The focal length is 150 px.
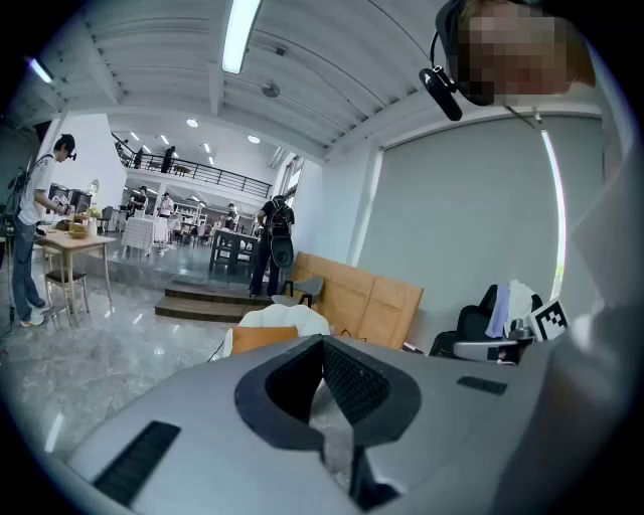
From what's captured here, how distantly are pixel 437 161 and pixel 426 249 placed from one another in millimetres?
868

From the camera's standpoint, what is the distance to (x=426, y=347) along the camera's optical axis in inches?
38.13

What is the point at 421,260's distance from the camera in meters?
1.145

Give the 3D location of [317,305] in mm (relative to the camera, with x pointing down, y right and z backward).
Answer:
(582, -47, -1894)

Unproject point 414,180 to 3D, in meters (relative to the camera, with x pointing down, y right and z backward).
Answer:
(-0.789, 0.919, -1.263)

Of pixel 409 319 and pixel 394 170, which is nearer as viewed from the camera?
pixel 409 319

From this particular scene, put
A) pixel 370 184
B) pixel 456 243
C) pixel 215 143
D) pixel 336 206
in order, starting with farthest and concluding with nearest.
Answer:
pixel 215 143 → pixel 336 206 → pixel 370 184 → pixel 456 243

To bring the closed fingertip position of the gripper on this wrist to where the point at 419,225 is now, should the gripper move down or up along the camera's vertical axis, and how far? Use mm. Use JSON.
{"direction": "up", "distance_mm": 358}

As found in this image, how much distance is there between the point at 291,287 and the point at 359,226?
3.743 feet

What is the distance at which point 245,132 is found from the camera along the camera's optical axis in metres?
1.814

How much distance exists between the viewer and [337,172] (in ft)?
6.987

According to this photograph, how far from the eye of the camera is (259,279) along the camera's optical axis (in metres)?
2.232

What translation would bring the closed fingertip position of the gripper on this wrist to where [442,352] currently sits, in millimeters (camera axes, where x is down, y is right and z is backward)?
(583, 822, -668)

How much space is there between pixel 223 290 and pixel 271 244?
3.320 feet

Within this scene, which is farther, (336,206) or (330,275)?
(336,206)

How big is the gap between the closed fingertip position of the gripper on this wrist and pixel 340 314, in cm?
152.4

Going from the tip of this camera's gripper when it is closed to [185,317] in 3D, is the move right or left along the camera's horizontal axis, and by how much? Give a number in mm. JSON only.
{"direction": "left", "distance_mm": 1586}

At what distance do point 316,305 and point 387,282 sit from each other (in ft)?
3.450

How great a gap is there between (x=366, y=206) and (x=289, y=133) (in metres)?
1.829

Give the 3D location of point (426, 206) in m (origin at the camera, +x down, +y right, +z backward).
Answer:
(-0.476, 0.935, -1.152)

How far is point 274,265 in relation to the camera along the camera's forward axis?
2.250m

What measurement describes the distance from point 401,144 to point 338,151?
108.1 cm

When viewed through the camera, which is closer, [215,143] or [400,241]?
[400,241]

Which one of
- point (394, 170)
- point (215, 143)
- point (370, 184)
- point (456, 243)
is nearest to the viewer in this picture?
point (456, 243)

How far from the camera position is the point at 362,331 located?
1.254 meters

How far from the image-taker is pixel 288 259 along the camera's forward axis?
2.204m

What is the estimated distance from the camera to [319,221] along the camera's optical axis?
2.317 meters
